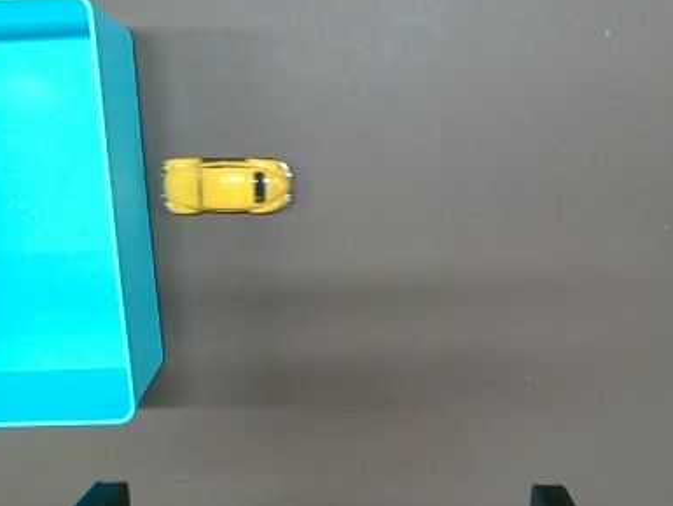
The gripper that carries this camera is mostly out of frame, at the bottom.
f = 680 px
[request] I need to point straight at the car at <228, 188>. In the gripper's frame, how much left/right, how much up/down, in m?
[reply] 0.112 m to the left, 0.073 m up.
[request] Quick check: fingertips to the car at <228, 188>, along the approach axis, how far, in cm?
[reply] 40.1 cm.
